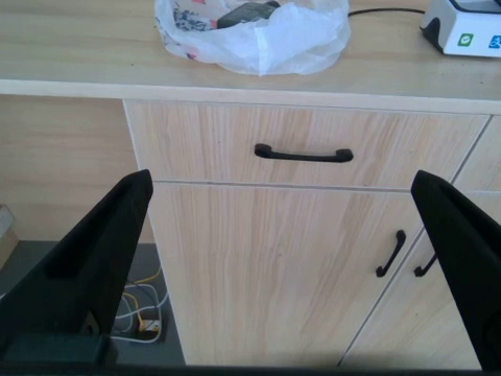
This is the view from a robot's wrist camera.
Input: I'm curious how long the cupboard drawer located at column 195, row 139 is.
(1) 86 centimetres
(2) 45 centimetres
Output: 2
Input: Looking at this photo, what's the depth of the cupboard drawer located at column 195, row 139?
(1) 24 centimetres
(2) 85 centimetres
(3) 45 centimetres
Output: 3
